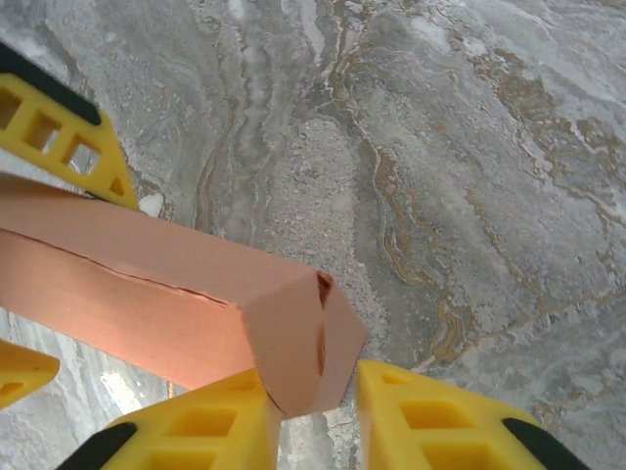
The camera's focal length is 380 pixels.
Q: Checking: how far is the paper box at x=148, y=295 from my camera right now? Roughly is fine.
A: 0.09 m
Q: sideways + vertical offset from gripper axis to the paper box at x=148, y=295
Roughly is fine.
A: Left 0.04 m / up 0.02 m
